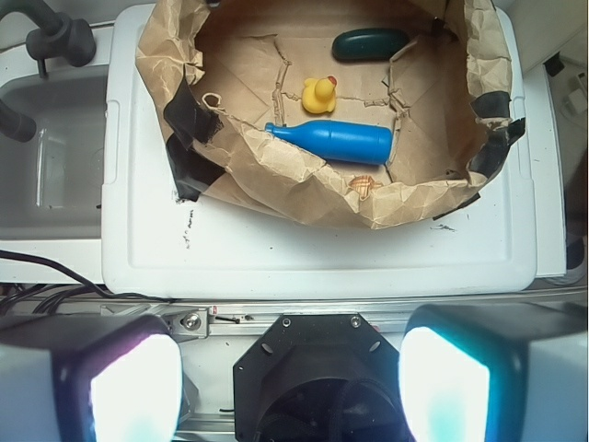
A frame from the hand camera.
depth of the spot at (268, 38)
approx. 0.292 meters
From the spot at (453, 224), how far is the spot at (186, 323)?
approx. 0.255 meters
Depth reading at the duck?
approx. 0.265 meters
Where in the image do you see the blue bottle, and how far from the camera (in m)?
(334, 141), 0.260 meters
